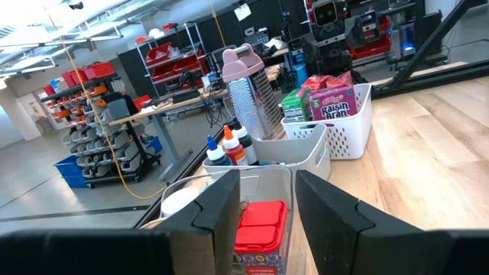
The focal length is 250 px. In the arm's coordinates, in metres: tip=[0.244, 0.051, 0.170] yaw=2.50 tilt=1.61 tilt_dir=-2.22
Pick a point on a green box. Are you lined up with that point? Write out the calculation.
Green box: at (294, 102)
Going straight down, the gripper lands: below the image
Offset right in the image ≈ 0.066 m
Offset up in the image ≈ 0.354 m
Image right, in the arm's axes = (cos(yaw), sin(yaw)) = (cos(2.50), sin(2.50)) = (-0.801, 0.598)
Image up, in the arm's axes = (-sin(yaw), cos(yaw)) = (-0.598, -0.801)
Move = offset right * image right + offset up * image up = 0.066 * (-0.801, 0.598) + 0.354 * (-0.598, -0.801) = (-0.265, -0.244) m
Target = tip + move = (0.244, 0.051) + (-0.265, -0.244) = (-0.021, -0.193) m
Length of the move = sqrt((-0.265)^2 + (-0.244)^2) = 0.360 m
Lined up (within 0.02 m)? 0.360 >= 0.02, so no
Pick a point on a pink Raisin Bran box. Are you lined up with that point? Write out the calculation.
Pink Raisin Bran box: at (333, 103)
Going straight down, the gripper lands: below the image
Offset right in the image ≈ 0.129 m
Offset up in the image ≈ 0.336 m
Image right, in the arm's axes = (cos(yaw), sin(yaw)) = (cos(2.50), sin(2.50)) = (-0.801, 0.598)
Image up, in the arm's axes = (-sin(yaw), cos(yaw)) = (-0.598, -0.801)
Move = offset right * image right + offset up * image up = 0.129 * (-0.801, 0.598) + 0.336 * (-0.598, -0.801) = (-0.304, -0.192) m
Target = tip + move = (0.244, 0.051) + (-0.304, -0.192) = (-0.060, -0.141) m
Length of the move = sqrt((-0.304)^2 + (-0.192)^2) = 0.360 m
Lined up (within 0.02 m)? 0.360 >= 0.02, so no
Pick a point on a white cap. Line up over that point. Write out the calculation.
White cap: at (186, 195)
Going straight down, the gripper lands: below the image
Offset right in the image ≈ -0.104 m
Offset up in the image ≈ 0.149 m
Image right, in the arm's axes = (cos(yaw), sin(yaw)) = (cos(2.50), sin(2.50)) = (-0.801, 0.598)
Image up, in the arm's axes = (-sin(yaw), cos(yaw)) = (-0.598, -0.801)
Move = offset right * image right + offset up * image up = -0.104 * (-0.801, 0.598) + 0.149 * (-0.598, -0.801) = (-0.006, -0.182) m
Target = tip + move = (0.244, 0.051) + (-0.006, -0.182) = (0.238, -0.131) m
Length of the move = sqrt((-0.006)^2 + (-0.182)^2) = 0.182 m
Lined up already (within 0.02 m)? 0.182 >= 0.02, so no
